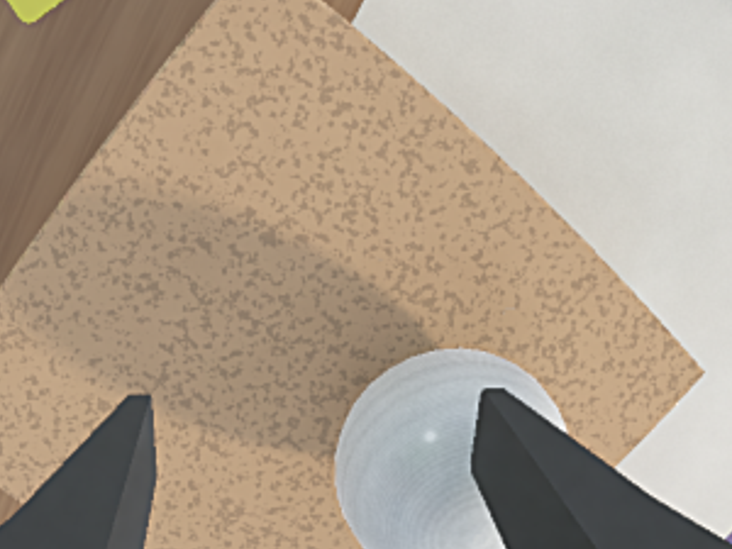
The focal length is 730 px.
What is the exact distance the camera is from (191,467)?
14.7 centimetres

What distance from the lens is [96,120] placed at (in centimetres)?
16.8

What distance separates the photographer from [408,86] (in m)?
0.129

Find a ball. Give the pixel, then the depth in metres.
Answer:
[428,467], 0.109 metres

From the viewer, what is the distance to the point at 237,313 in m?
0.138

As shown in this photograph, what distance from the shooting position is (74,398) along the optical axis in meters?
0.139

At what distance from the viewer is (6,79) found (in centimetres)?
16.2

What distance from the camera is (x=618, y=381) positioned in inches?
5.99

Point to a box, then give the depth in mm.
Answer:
(284, 306), 138 mm

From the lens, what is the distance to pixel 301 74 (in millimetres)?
126

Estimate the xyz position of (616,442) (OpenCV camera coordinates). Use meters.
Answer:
(0.058, 0.038, 0.157)
